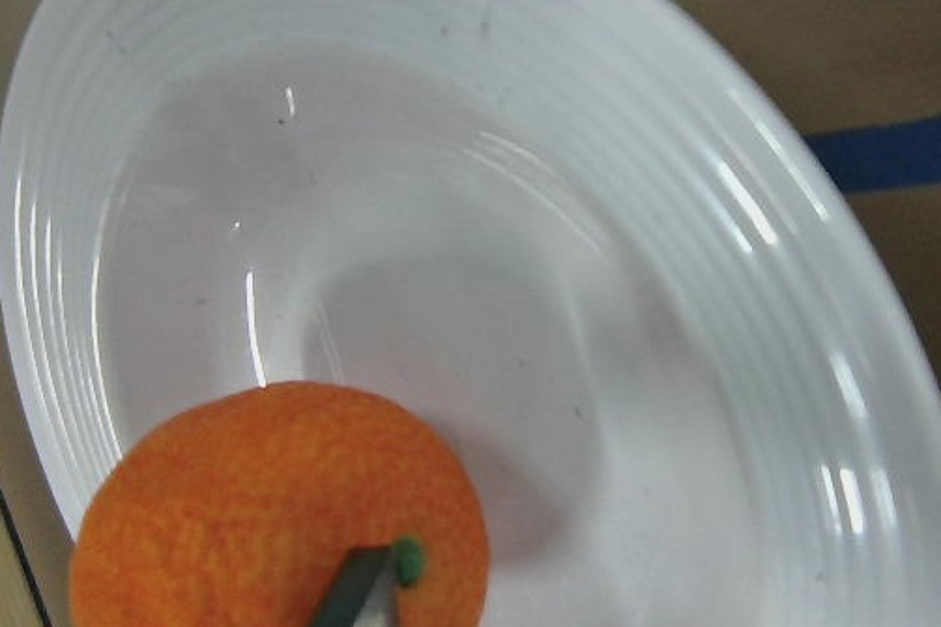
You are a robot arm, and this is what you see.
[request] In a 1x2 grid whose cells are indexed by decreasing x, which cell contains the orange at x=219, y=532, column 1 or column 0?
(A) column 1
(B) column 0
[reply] (A)
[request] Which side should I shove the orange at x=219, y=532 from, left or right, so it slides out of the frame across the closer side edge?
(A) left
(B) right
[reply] (B)
